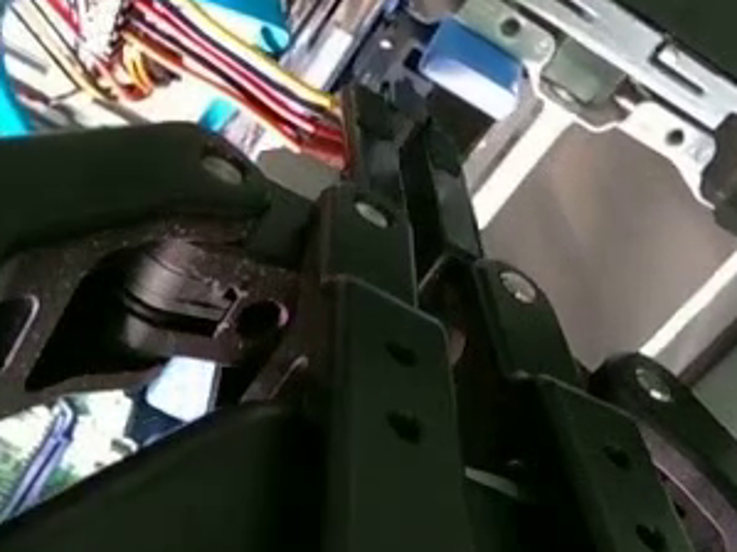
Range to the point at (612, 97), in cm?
17.3 centimetres
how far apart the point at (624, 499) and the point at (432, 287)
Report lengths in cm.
4.9 centimetres
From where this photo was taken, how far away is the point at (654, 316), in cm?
20.2 centimetres
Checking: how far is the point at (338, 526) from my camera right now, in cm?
7.1 centimetres
